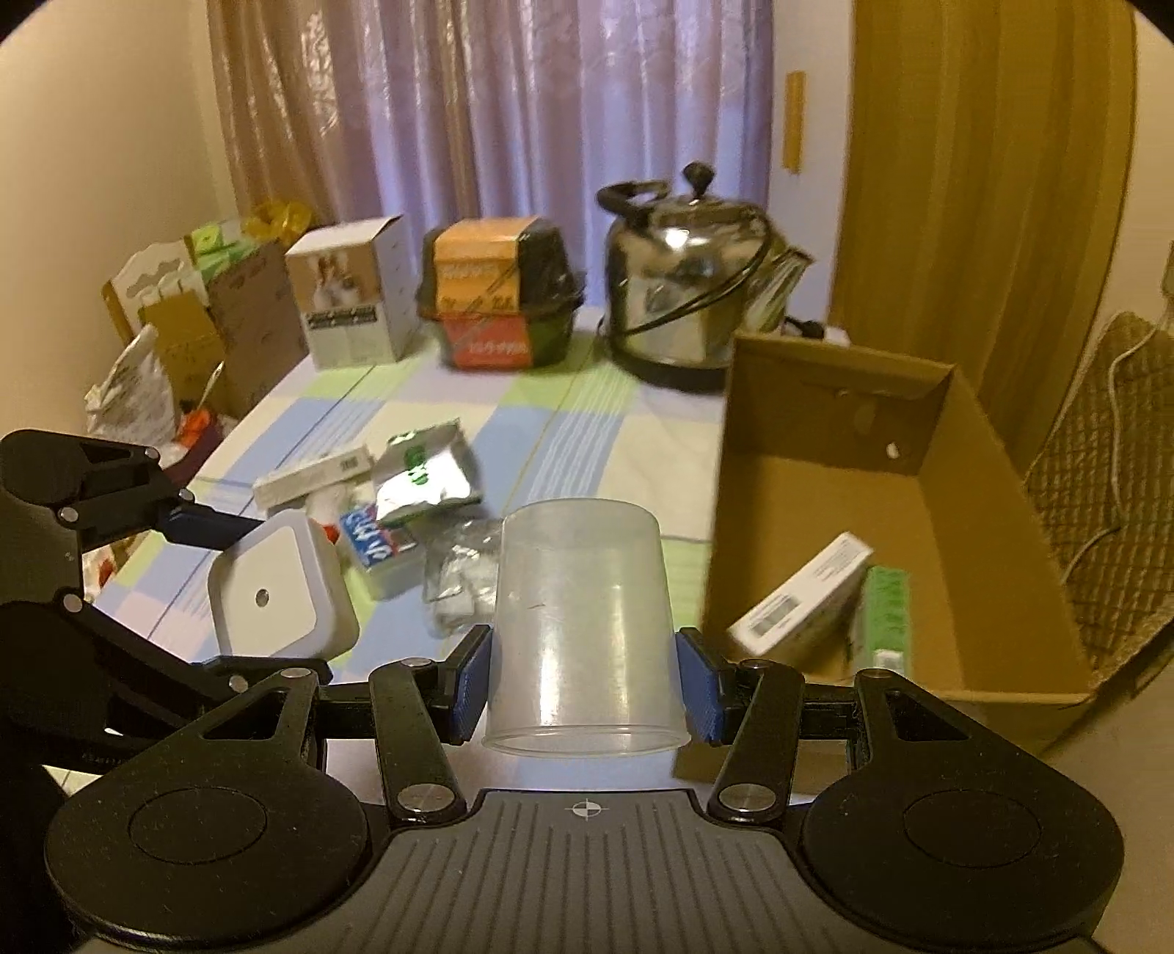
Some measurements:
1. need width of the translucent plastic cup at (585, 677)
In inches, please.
1.8in
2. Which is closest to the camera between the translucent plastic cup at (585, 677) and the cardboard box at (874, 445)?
the translucent plastic cup
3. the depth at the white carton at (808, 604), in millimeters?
302mm
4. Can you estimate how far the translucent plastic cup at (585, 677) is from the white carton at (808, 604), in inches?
8.9in
